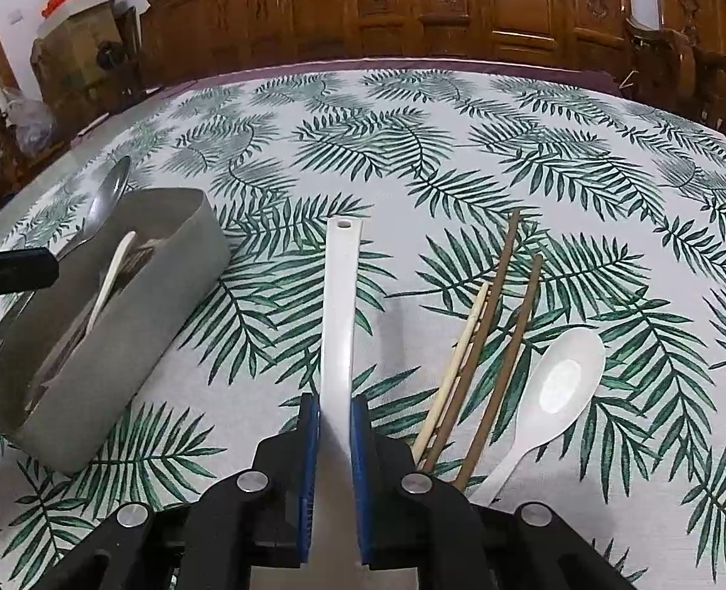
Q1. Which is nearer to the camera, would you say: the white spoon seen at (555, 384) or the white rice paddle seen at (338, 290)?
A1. the white rice paddle

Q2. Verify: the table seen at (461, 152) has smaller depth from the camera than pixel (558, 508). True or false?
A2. false

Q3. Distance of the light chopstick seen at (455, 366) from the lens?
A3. 18.9 cm

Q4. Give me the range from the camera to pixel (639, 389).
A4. 16.3 cm

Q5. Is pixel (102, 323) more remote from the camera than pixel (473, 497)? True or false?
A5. true

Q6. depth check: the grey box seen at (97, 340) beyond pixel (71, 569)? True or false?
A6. true

